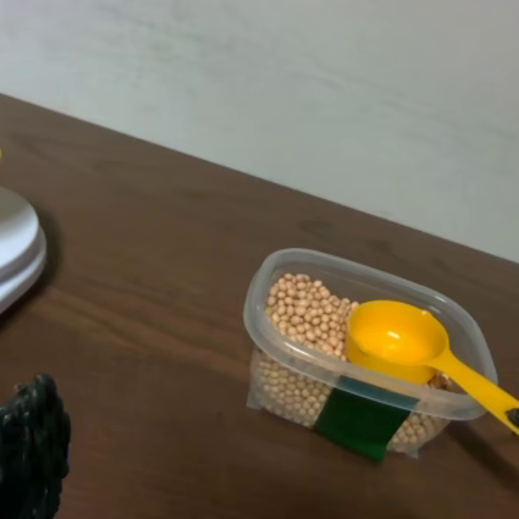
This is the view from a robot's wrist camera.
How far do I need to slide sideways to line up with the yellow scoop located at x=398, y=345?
right 70 millimeters
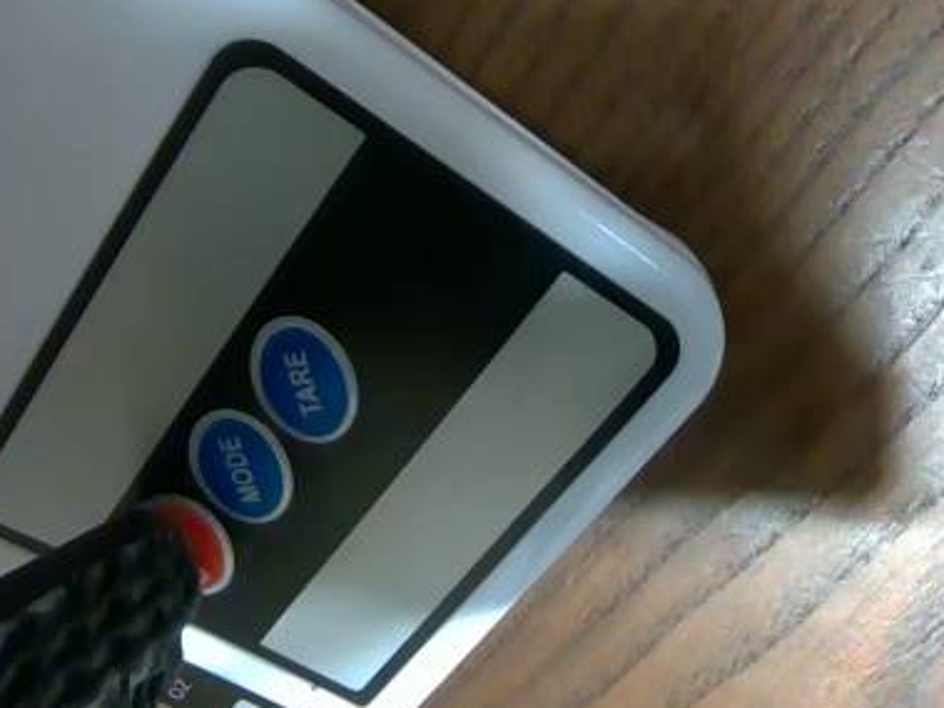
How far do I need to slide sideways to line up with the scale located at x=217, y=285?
left 35 millimeters
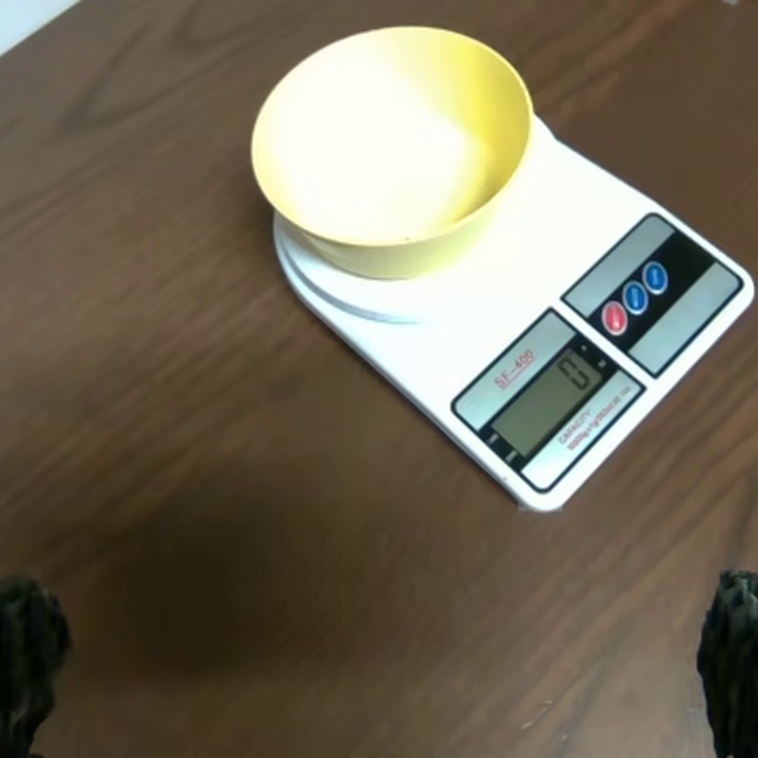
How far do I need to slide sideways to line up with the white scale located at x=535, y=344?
right 65 millimeters
